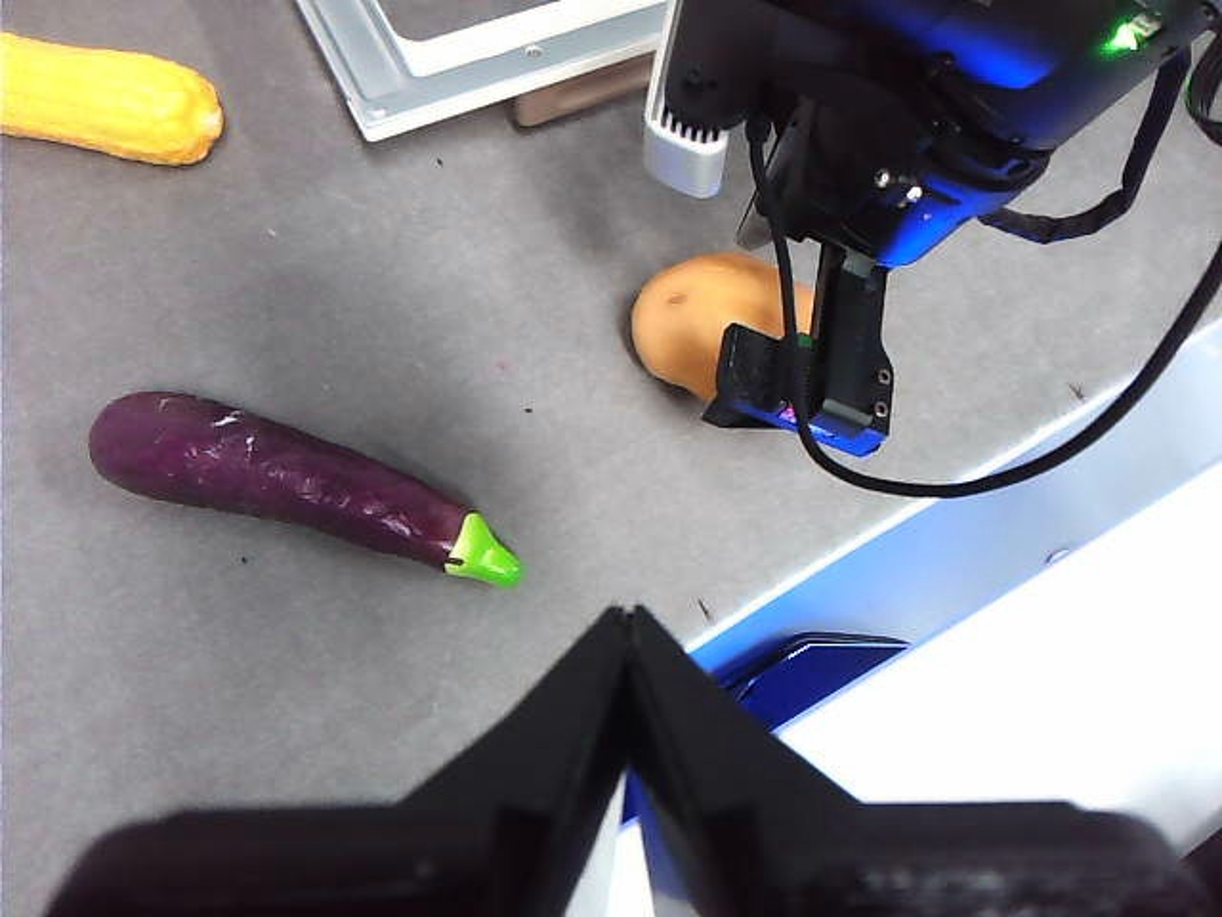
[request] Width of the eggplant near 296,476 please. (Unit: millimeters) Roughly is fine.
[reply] roughly 33 mm
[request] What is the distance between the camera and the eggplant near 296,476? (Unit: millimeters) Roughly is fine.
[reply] roughly 319 mm
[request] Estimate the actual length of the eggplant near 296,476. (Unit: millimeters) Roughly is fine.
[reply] roughly 153 mm
